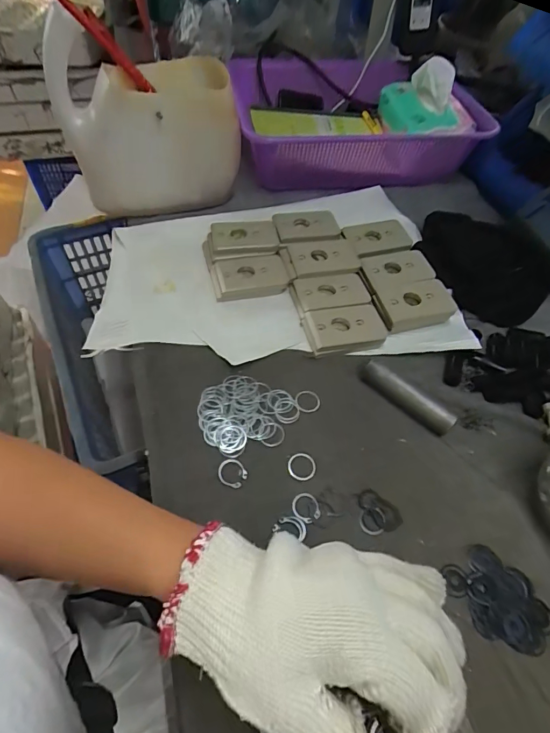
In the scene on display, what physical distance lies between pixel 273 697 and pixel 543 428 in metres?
0.34

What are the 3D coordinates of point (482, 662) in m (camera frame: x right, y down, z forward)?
(0.140, 0.199, 0.281)

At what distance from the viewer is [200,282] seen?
0.47m

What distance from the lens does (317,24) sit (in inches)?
29.04

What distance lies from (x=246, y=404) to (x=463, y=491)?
0.20 m

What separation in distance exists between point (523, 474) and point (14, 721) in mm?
382

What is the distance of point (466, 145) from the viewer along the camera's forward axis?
562mm

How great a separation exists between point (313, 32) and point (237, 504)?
81.1cm

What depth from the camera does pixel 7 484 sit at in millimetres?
256

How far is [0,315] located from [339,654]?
0.85m

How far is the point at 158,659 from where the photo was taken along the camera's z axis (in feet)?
1.10

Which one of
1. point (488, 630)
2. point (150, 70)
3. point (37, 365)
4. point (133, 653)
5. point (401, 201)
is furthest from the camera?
point (37, 365)

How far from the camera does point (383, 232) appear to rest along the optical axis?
50.6 cm

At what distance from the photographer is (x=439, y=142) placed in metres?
0.55

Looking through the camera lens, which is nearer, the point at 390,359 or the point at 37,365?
the point at 390,359

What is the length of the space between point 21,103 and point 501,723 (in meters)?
1.73

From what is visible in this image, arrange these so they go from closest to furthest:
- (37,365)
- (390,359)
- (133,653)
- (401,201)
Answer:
(133,653), (390,359), (401,201), (37,365)

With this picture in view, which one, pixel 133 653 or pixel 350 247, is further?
pixel 350 247

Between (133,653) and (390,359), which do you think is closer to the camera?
(133,653)

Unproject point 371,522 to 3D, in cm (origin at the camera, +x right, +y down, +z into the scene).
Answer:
(7.7, 12.4, 33.2)

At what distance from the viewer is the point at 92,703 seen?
0.28 meters

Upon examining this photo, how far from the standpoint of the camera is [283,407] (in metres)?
0.39

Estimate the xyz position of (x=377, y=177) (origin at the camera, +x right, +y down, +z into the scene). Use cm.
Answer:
(14.7, -27.1, 59.9)
